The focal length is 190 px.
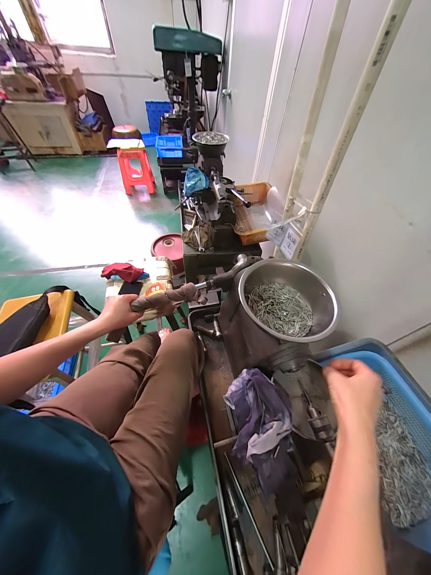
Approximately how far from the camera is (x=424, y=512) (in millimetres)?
403

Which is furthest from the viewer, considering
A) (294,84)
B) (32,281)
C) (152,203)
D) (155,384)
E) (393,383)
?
(152,203)

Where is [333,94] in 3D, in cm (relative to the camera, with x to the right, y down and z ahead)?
(43.2, -70.9, 70.9)

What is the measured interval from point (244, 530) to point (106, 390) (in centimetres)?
42.4

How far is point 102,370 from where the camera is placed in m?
0.514

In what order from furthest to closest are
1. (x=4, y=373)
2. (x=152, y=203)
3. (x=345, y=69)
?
(x=152, y=203) > (x=345, y=69) > (x=4, y=373)

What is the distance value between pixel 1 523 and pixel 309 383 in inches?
18.48

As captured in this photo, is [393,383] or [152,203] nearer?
[393,383]

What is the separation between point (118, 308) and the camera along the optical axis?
44.2 centimetres

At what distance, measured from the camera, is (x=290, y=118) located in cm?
121.7

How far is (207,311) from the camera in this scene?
0.703 m

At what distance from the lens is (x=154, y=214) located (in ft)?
8.042

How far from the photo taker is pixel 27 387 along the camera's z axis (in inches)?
13.05

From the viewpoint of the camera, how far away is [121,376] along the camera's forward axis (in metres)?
0.510

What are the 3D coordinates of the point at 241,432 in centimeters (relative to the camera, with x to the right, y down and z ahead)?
(4.3, 24.4, 32.5)

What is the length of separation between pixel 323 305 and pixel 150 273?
2.159ft

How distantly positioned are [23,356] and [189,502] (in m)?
1.050

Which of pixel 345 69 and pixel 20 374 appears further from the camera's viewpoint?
pixel 345 69

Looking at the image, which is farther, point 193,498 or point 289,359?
point 193,498

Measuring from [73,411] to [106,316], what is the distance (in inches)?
7.86

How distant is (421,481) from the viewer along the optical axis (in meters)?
0.432

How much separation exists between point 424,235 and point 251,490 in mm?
770

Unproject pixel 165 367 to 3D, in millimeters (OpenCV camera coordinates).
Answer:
(-118, 189, 453)
